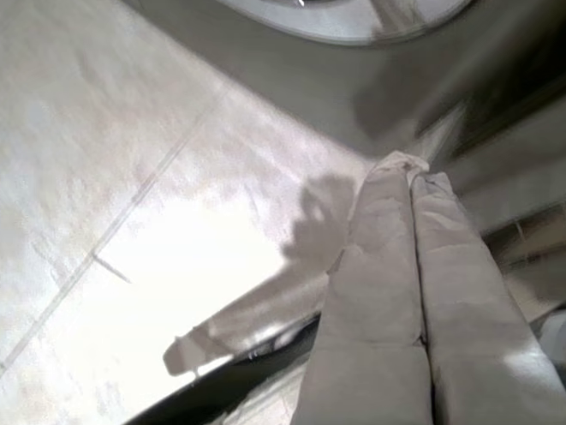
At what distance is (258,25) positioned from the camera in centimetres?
70.4

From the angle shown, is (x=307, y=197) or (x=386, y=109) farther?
(x=307, y=197)

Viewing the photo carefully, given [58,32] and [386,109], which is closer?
[386,109]

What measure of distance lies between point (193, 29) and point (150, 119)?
171mm

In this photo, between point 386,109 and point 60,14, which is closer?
point 386,109

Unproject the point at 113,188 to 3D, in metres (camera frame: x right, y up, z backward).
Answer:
(-0.265, 0.038, -0.934)

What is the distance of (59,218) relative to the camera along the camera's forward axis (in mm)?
933

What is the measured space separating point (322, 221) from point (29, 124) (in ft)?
1.610

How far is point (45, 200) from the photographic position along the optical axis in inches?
36.88

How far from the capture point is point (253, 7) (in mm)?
597

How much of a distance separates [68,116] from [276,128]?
33.2cm

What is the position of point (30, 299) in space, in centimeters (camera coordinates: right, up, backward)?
(-38.4, -13.4, -92.1)

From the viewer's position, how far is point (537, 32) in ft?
1.395

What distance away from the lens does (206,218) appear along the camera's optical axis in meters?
0.921

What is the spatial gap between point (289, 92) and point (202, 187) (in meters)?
0.213

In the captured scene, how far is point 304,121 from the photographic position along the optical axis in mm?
915

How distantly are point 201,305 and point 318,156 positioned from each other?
0.990 feet

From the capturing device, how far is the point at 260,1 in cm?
58.4

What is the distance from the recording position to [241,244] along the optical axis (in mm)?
912

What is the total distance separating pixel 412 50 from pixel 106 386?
0.682m

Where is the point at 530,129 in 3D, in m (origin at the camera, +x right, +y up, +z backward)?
(0.238, 0.080, -0.513)
